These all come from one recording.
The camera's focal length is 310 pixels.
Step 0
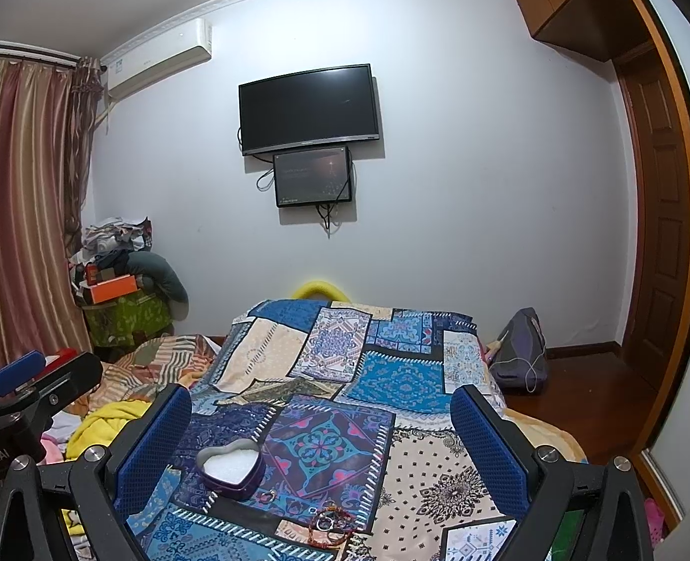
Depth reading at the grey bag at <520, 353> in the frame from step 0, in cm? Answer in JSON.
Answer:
{"result_cm": 136.5}
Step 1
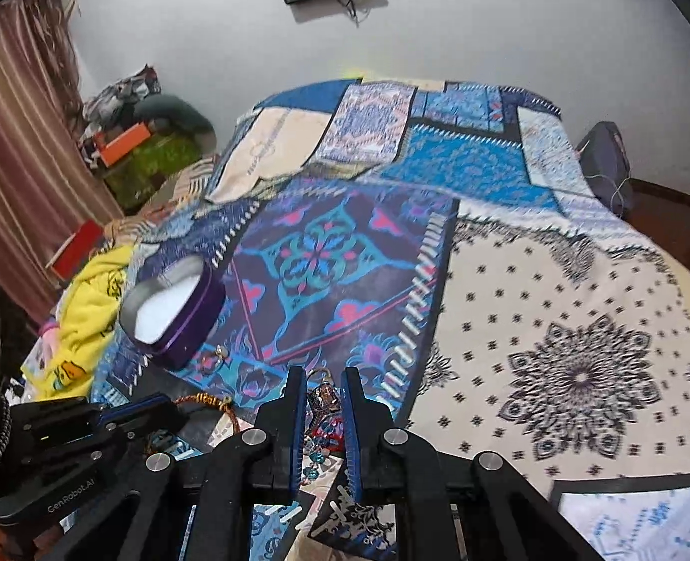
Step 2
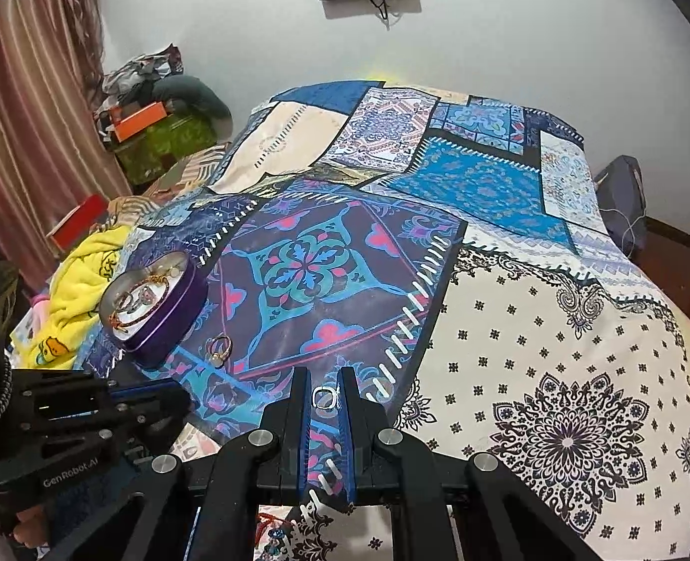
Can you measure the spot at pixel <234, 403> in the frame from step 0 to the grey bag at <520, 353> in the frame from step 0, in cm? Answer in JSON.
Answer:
{"result_cm": 139.0}
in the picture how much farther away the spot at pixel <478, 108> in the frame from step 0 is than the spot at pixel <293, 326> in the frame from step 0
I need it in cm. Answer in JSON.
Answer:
{"result_cm": 45.7}
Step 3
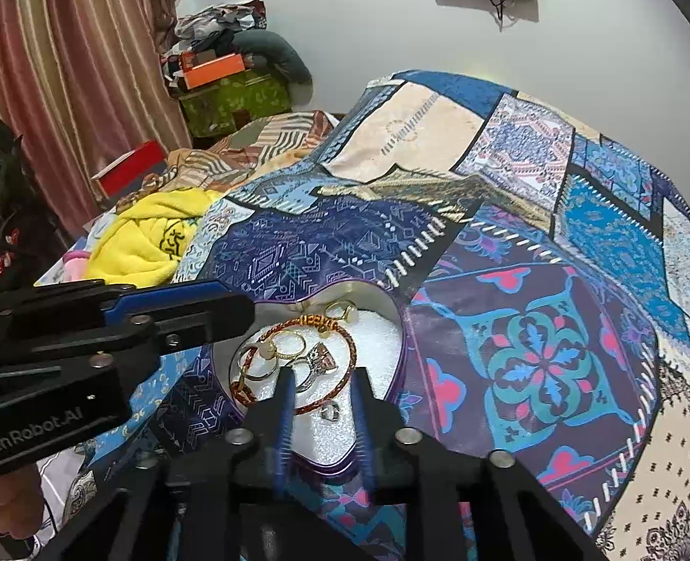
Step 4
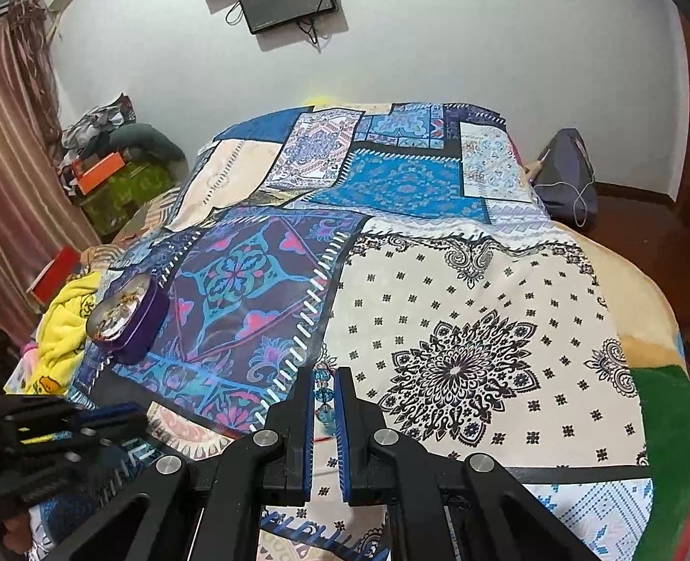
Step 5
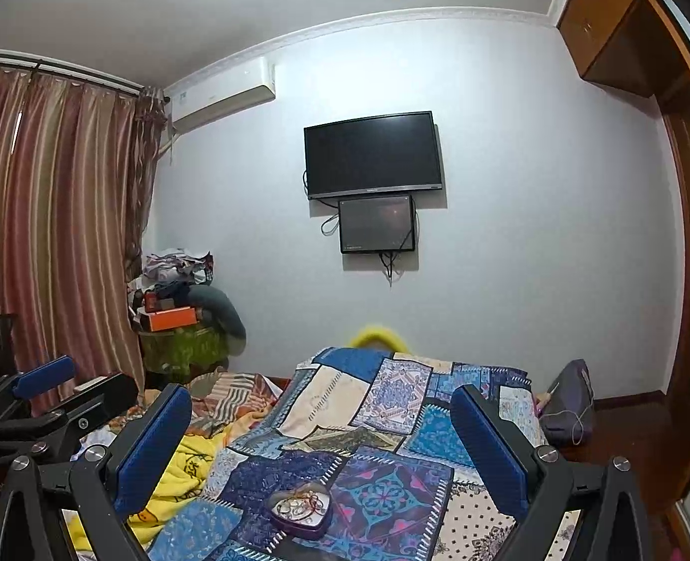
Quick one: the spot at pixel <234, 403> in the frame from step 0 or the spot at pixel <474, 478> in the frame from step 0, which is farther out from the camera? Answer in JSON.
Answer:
{"result": "spot at pixel <234, 403> in the frame from step 0"}
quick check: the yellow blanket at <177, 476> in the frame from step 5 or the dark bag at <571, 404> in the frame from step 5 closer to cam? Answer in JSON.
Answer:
{"result": "yellow blanket"}
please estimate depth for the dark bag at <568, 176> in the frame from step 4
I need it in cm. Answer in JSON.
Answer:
{"result_cm": 99.2}
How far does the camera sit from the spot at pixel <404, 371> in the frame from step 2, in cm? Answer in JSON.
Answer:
{"result_cm": 18.6}
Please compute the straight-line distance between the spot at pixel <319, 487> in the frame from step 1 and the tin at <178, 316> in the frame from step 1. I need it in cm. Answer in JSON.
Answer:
{"result_cm": 15.5}
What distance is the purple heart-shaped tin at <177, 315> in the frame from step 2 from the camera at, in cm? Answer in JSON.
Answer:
{"result_cm": 20.7}
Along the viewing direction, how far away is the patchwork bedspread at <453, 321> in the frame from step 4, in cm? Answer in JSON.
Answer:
{"result_cm": 21.7}
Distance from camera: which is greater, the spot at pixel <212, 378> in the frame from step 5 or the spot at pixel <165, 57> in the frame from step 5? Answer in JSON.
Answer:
{"result": "spot at pixel <165, 57> in the frame from step 5"}
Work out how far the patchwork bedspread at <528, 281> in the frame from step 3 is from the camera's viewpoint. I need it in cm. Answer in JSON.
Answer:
{"result_cm": 18.3}
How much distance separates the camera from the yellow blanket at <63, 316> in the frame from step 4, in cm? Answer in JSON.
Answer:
{"result_cm": 42.9}
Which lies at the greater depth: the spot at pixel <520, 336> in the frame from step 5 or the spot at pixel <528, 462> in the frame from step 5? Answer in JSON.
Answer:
{"result": "spot at pixel <520, 336> in the frame from step 5"}
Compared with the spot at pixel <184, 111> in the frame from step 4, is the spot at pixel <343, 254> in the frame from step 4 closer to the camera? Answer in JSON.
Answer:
{"result": true}
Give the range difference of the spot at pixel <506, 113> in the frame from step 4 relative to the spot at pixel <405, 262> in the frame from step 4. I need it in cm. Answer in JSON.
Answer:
{"result_cm": 88.4}
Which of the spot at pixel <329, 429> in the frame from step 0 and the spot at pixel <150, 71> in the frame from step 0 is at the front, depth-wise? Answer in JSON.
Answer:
{"result": "spot at pixel <329, 429> in the frame from step 0"}
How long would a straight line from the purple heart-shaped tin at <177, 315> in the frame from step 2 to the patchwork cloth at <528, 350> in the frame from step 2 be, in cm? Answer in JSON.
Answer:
{"result_cm": 25.1}
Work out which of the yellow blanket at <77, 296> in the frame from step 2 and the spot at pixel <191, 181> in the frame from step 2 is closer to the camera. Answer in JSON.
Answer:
{"result": "yellow blanket at <77, 296> in the frame from step 2"}
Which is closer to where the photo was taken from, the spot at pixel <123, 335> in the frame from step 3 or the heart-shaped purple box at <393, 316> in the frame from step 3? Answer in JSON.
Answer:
{"result": "spot at pixel <123, 335> in the frame from step 3"}
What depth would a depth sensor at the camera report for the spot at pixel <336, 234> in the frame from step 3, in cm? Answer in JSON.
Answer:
{"result_cm": 22.6}
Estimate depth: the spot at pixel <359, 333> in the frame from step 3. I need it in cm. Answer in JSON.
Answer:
{"result_cm": 15.6}
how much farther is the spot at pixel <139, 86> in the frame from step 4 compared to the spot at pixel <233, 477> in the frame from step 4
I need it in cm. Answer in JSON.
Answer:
{"result_cm": 117.5}
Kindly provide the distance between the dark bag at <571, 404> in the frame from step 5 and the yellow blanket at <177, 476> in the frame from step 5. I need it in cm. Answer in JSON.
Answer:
{"result_cm": 166.6}
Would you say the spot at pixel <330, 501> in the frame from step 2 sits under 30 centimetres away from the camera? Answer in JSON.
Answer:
{"result": true}
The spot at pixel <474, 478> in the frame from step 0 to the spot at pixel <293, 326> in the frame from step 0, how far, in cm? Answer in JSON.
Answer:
{"result_cm": 69.8}
